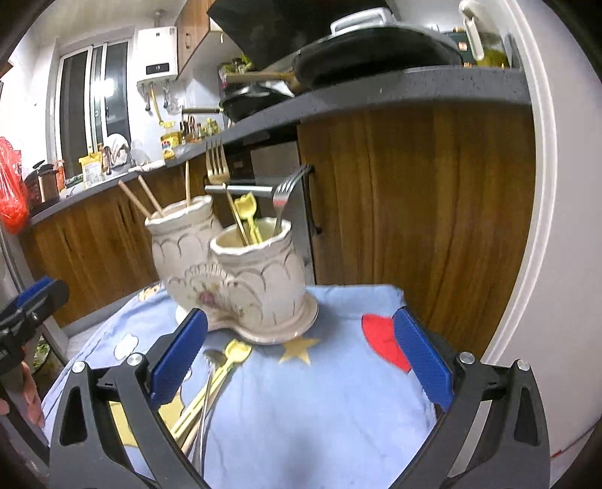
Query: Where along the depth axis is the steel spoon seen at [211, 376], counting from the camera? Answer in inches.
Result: roughly 7.6 in
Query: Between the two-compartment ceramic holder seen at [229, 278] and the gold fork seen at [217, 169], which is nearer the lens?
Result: the two-compartment ceramic holder
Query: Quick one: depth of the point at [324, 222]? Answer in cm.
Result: roughly 48.8 cm
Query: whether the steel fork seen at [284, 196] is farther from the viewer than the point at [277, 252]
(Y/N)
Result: Y
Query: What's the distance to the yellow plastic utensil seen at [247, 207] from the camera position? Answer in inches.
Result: roughly 9.7 in
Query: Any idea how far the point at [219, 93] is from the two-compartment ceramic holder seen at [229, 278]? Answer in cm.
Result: roughly 186.9 cm
